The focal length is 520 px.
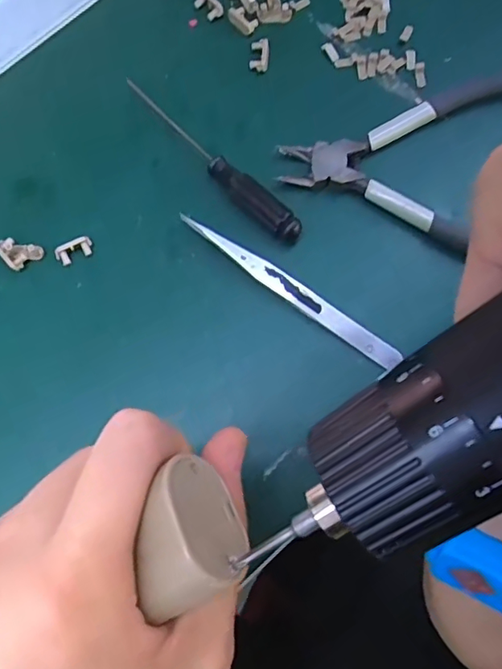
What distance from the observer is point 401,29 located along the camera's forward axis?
292 millimetres

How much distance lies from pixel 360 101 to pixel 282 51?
56mm

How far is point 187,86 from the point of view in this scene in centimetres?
29.8

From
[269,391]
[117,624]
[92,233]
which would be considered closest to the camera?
[117,624]

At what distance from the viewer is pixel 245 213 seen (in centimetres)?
27.4

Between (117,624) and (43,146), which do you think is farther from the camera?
(43,146)

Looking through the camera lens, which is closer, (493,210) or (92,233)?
(493,210)

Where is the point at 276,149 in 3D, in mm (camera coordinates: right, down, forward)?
(14, -99, 280)

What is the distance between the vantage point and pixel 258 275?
0.262 metres

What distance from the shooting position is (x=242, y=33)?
29.9 centimetres

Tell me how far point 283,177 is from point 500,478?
0.215 m

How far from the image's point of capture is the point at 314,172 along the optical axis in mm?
271

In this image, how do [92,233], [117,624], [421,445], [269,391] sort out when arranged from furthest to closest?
[92,233] → [269,391] → [117,624] → [421,445]

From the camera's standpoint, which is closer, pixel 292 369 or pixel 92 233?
pixel 292 369

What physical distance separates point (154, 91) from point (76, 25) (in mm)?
64

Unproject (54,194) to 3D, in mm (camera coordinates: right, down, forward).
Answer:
(-108, -77, 288)

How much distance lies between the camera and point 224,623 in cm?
14.4

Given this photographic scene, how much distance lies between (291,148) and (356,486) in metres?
0.220

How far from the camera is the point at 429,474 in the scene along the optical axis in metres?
0.095

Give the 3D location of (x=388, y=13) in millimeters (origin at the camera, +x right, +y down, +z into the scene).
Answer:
(78, -181, 295)

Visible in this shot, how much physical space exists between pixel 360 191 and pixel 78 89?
0.563ft

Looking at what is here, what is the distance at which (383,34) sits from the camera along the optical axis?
294 millimetres

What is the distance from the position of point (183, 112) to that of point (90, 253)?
0.317 ft
